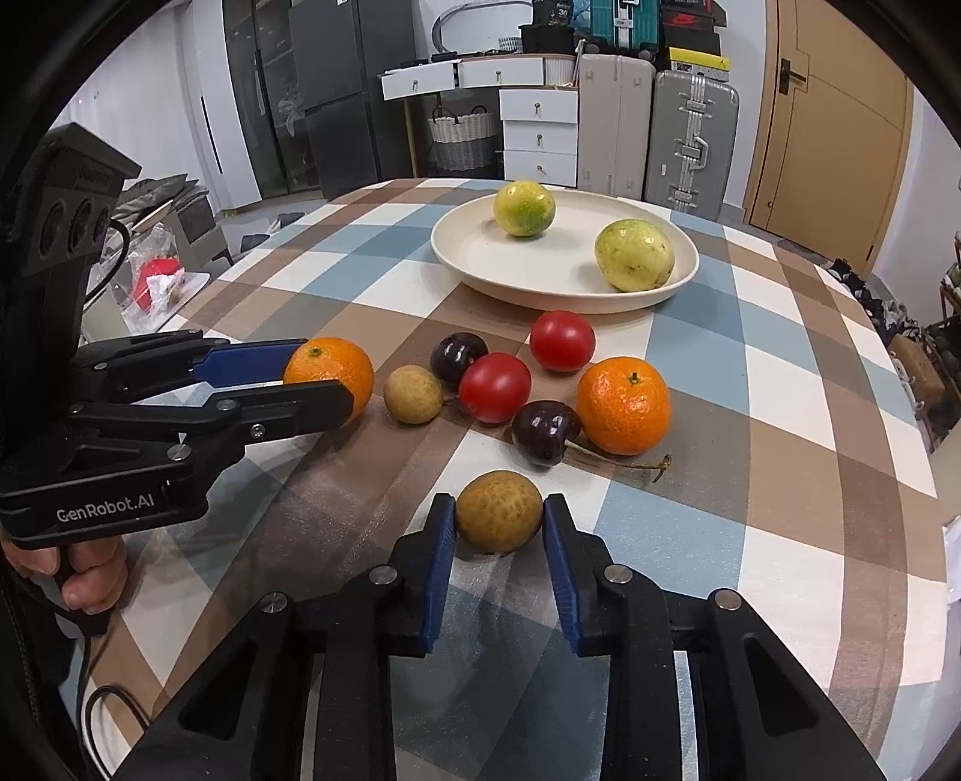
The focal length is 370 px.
From what you can see, is the brown longan seen at (500,511) too wide to fit between fingers opened to 0.06 m? Yes or no? -> No
For the cream plate seen at (481,265) to reach the brown longan seen at (500,511), which vertical direction in the image does it need to move? -> Down
With respect to the brown longan seen at (500,511), where is the cream plate seen at (481,265) in depth from the camera: farther or closer? -> Farther
